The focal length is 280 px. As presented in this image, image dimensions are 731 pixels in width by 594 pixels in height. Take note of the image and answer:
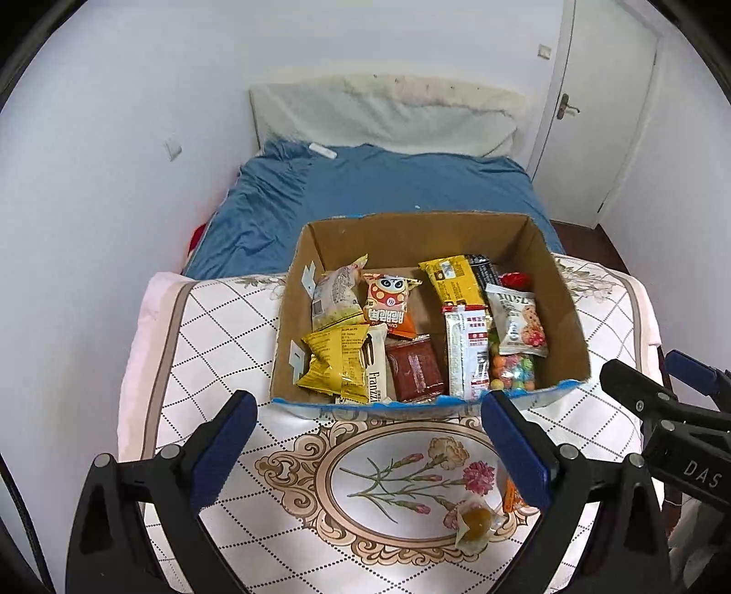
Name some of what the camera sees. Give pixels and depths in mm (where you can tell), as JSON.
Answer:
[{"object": "yellow bag", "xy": [336, 363], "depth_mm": 305}, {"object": "blue sheet", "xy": [379, 192], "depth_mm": 1116}, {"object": "cardboard box", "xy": [564, 315], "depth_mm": 278}, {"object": "small clear-wrapped yellow sweet", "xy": [475, 523]}]

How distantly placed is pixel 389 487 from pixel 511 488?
152 millimetres

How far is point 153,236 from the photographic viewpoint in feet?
2.270

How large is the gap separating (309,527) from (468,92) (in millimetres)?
1696

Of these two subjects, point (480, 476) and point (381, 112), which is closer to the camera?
point (480, 476)

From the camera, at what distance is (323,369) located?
30.7cm

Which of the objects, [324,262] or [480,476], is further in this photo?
[324,262]

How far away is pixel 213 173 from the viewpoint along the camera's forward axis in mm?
975

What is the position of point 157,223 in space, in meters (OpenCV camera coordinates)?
(-0.685, -0.283, 0.702)

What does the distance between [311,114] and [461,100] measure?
78.4 cm

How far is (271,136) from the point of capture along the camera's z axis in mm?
1291

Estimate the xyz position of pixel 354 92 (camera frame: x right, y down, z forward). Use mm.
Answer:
(-66, -1094, 1110)

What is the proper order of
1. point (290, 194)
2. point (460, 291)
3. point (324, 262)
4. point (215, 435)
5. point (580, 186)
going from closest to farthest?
point (215, 435) < point (460, 291) < point (324, 262) < point (290, 194) < point (580, 186)

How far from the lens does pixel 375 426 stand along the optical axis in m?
0.332

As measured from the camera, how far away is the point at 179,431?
12.08 inches

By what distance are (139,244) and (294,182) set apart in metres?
0.736

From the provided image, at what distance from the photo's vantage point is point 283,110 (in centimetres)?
117.1

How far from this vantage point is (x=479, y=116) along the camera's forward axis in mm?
1146
